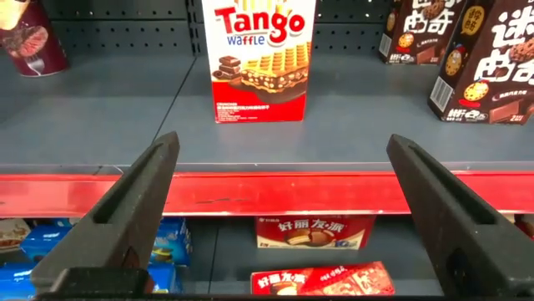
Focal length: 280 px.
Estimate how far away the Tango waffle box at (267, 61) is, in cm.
27.2
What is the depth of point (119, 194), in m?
0.09
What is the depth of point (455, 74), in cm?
28.1
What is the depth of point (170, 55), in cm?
47.4
